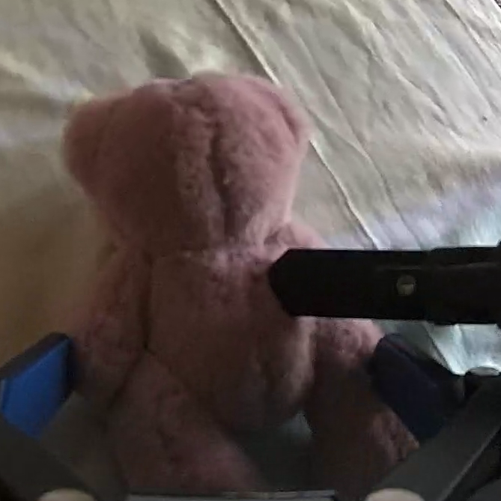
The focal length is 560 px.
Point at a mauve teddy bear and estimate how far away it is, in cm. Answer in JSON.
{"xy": [192, 358], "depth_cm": 12.8}
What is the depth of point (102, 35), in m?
0.223
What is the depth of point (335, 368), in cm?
13.4
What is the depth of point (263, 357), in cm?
12.9
